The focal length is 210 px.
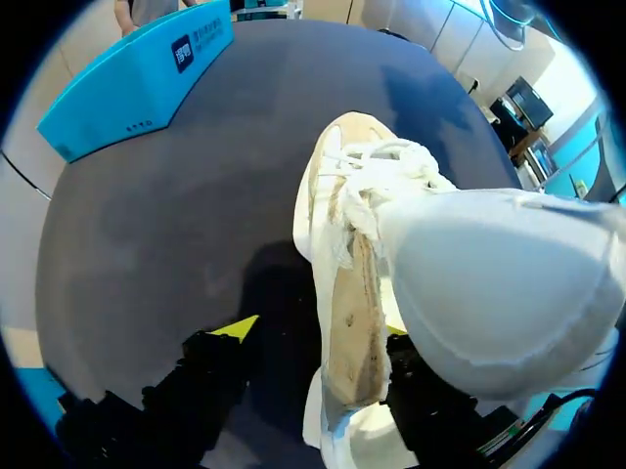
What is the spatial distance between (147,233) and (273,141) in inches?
6.23

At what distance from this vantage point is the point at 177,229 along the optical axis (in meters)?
0.16

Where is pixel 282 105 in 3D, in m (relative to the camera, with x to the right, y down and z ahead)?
(-0.036, -0.167, 0.216)

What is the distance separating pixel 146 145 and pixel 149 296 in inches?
7.57

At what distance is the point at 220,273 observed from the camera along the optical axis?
0.501ft

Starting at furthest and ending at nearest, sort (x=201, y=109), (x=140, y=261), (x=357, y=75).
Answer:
1. (x=357, y=75)
2. (x=201, y=109)
3. (x=140, y=261)

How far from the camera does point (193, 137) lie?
191 millimetres

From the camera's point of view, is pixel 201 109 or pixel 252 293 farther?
pixel 201 109

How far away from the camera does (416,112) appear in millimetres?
247

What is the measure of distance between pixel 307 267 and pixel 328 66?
336 mm

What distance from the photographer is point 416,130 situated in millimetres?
231

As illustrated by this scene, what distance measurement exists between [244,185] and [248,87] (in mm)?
175

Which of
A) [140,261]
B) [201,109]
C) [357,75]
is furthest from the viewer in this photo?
[357,75]

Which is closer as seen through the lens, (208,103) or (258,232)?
(258,232)

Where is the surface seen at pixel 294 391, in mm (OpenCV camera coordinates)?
(-13, 119, 131)

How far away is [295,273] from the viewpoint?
16.0cm

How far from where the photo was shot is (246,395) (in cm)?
12.5

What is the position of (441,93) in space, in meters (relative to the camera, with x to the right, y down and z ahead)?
(0.284, -0.319, 0.297)

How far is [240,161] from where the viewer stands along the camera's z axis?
0.606ft

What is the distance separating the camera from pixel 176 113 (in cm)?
20.2

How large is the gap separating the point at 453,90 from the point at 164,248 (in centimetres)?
64.3

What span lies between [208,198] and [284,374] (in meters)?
0.16
